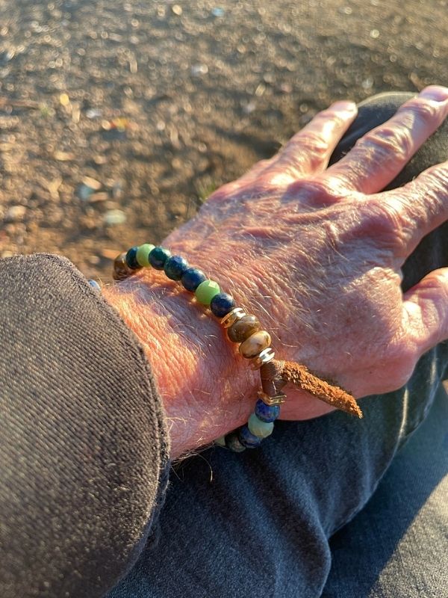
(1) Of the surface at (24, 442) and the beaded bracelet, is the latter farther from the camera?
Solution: yes
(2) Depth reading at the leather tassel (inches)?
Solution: 10.0 in, roughly.
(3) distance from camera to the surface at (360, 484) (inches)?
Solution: I'd estimate 11.5 in.
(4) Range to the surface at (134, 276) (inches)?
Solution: I'd say 11.1 in.
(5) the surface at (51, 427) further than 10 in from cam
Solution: no
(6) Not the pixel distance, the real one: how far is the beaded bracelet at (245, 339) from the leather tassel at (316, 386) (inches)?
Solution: It comes to 1.1 in.
